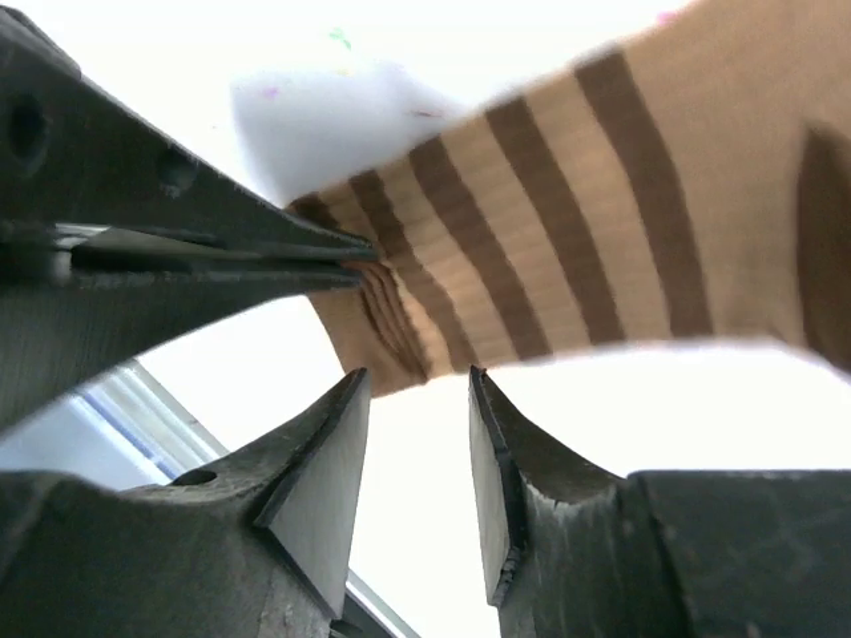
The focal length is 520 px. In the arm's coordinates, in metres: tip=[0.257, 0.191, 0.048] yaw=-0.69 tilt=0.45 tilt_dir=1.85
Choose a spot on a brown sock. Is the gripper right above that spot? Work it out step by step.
Brown sock: at (616, 206)
Where the gripper would land: (462, 311)
Gap right in the picture ≈ 0.042 m
Gap up in the picture ≈ 0.045 m
Picture right, in the arm's axes = (cos(yaw), sin(yaw)) = (cos(-0.69), sin(-0.69)) = (0.771, -0.637)
Picture up, in the arm's axes = (-sin(yaw), cos(yaw)) = (0.637, 0.771)
Move = gap right × picture right + gap up × picture up = 0.042 × (0.771, -0.637) + 0.045 × (0.637, 0.771) = (0.061, 0.008) m
Target = tip + move = (0.257, 0.191) + (0.061, 0.008) = (0.318, 0.199) m
Length of the move = √(0.061² + 0.008²) = 0.062 m
Lined up (within 0.02 m)? 0.062 ≥ 0.02, so no
